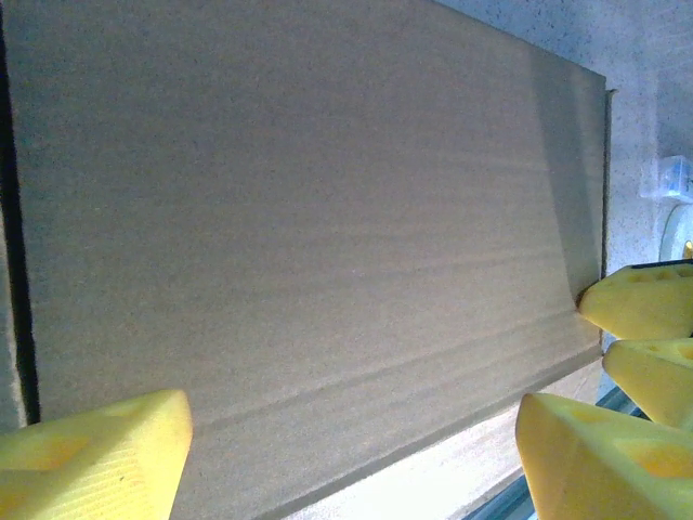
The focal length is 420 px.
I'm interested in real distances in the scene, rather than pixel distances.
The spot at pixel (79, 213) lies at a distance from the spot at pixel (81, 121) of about 2.0 cm.
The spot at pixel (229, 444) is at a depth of 11.4 cm.
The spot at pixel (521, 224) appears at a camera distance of 19.7 cm.
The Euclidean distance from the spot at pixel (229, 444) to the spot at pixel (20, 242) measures 7.0 cm.
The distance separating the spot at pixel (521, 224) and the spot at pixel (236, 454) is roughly 15.6 cm.
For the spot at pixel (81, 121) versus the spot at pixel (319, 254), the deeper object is the spot at pixel (319, 254).
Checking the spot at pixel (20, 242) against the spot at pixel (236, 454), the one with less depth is the spot at pixel (20, 242).
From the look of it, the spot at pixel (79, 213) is 9.1 cm from the camera.
